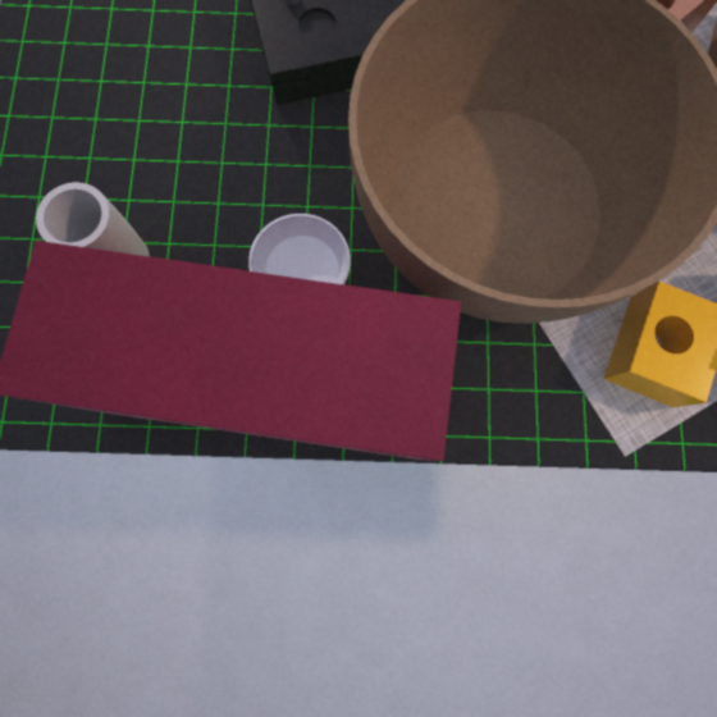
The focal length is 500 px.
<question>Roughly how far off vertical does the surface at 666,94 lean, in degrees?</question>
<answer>7</answer>
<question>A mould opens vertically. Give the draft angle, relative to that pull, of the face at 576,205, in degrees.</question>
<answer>90</answer>
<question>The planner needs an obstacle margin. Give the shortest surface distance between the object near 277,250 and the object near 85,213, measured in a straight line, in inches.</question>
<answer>2.7</answer>
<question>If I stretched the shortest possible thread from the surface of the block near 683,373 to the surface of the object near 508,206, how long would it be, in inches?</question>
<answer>0.7</answer>
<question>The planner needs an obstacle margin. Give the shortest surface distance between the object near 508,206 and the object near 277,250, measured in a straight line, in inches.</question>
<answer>0.7</answer>
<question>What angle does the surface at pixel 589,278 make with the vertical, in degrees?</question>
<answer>29</answer>
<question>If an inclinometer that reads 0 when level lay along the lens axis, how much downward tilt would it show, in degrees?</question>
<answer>79</answer>
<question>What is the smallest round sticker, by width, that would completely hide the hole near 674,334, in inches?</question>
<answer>0.9</answer>
